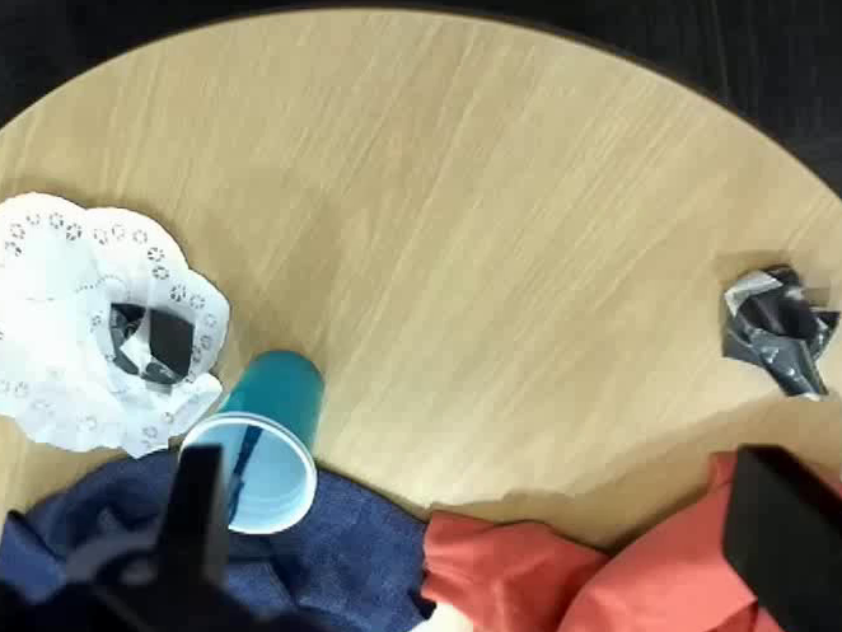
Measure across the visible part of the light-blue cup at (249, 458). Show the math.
Physical size ≈ 13.3 cm
Opposite edges: (244, 531), (258, 355)
Apparent size = √((258 − 244)² + (531 − 355)²) = 177 px
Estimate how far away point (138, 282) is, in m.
0.713
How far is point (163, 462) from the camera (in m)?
0.774
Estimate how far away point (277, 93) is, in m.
0.621
